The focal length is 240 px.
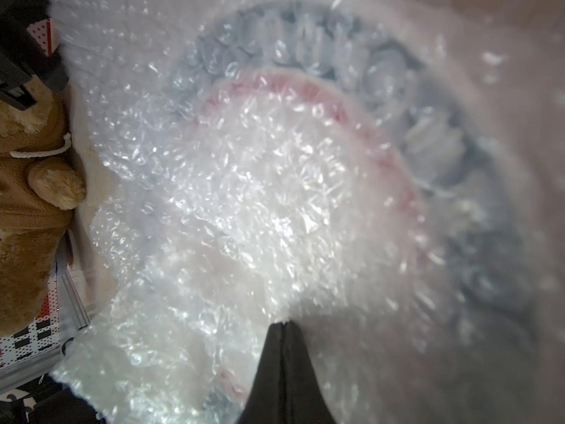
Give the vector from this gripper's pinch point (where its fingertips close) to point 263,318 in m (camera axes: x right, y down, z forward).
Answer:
(-0.008, -0.007, 0.007)

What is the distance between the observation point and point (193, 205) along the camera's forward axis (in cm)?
11.6

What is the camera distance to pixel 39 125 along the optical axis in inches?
10.87

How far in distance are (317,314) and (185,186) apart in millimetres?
83

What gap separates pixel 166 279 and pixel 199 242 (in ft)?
0.11

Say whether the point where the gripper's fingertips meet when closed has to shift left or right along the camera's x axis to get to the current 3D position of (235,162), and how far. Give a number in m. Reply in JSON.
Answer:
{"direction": "left", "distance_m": 0.019}

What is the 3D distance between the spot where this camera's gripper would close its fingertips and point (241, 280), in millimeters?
30

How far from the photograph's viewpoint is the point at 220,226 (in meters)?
0.11

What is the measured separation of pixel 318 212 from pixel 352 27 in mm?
51

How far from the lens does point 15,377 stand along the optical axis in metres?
0.57

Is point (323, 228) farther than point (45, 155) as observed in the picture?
No

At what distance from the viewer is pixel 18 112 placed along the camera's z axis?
0.852 ft

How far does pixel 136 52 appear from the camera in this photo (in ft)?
0.43

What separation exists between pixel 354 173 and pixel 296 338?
5.8cm

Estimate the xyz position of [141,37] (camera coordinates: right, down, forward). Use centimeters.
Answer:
(-7.8, -8.9, 12.8)

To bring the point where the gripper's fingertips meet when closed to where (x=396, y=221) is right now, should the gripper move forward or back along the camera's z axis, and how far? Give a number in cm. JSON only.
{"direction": "back", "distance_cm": 2.6}

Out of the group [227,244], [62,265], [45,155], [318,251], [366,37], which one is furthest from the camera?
[62,265]

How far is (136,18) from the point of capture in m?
0.13

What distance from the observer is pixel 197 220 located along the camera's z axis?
0.12 metres

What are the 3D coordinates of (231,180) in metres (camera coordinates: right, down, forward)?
(-0.022, -0.013, 0.101)

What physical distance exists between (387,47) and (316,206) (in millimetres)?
46

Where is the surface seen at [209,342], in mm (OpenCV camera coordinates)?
(-37, 62, 121)

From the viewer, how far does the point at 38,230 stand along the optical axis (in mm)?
316

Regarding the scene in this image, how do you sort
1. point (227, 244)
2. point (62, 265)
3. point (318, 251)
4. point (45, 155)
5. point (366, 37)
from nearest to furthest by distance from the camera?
point (366, 37) < point (318, 251) < point (227, 244) < point (45, 155) < point (62, 265)

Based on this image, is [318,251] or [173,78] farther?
[173,78]

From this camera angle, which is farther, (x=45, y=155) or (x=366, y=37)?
(x=45, y=155)

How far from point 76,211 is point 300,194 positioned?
38.4 centimetres
